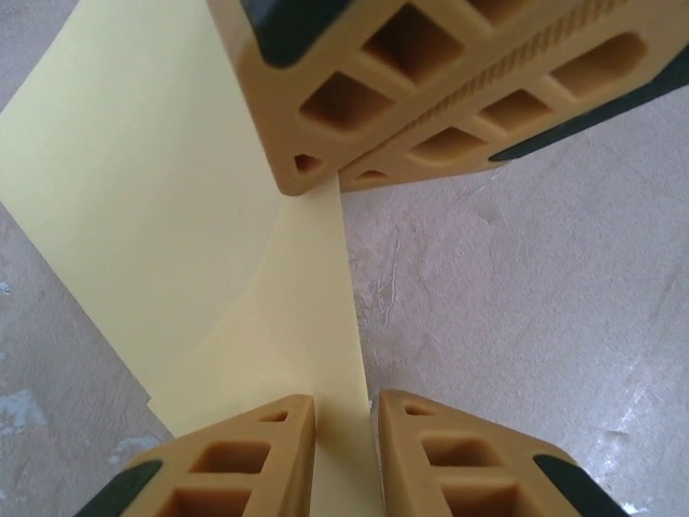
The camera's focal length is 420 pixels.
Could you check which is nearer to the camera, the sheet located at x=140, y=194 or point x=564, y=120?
Point x=564, y=120

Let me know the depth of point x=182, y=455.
6.6 cm

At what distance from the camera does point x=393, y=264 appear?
13.4 cm

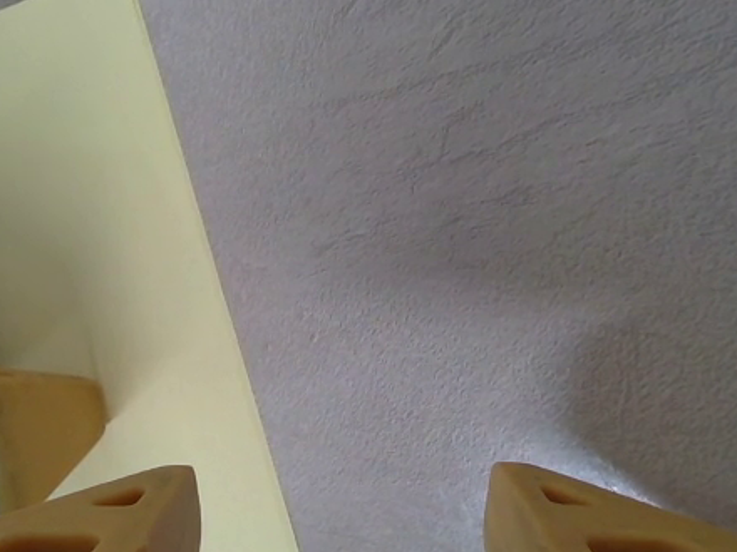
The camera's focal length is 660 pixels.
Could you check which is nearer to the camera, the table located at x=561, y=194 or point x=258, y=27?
The table located at x=561, y=194

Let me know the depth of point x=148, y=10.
13.5 cm

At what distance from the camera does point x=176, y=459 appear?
17.8 cm

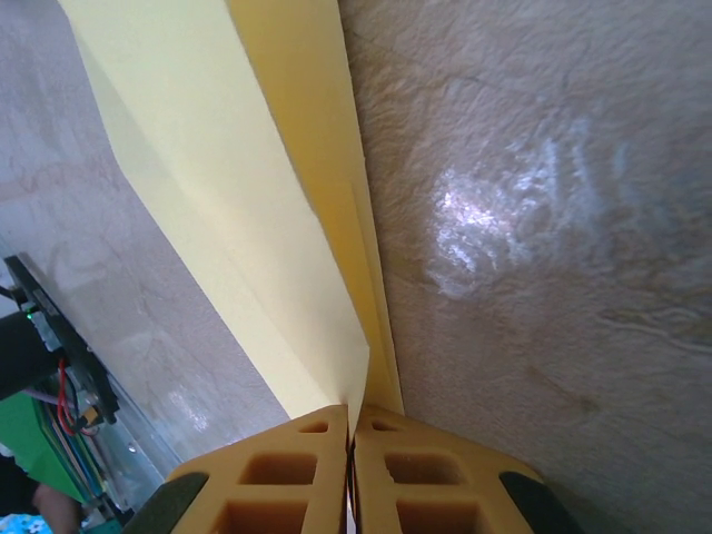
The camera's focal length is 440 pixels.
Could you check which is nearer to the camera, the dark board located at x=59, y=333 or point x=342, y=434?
Point x=342, y=434

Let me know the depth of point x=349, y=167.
6.3 cm

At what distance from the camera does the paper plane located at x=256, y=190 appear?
8.3 cm

